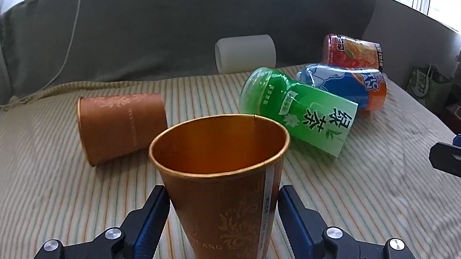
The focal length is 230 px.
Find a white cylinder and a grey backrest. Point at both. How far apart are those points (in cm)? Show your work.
White cylinder: pixel (237, 53), depth: about 37.1 cm
Grey backrest: pixel (156, 24), depth: about 35.3 cm
Difference in the image plane: about 15.4 cm
Depth difference = 37.1 - 35.3 = 1.8 cm
Distance = sqrt(difference in the image plane^2 + depth difference^2) = sqrt(15.4^2 + 1.8^2) = 15.5 cm
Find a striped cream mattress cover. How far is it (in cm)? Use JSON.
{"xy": [371, 195], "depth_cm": 17.9}
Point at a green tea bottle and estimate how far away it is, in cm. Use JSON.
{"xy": [316, 116], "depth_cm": 19.8}
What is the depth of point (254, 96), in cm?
22.7
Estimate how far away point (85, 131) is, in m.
0.171
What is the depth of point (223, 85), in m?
0.349
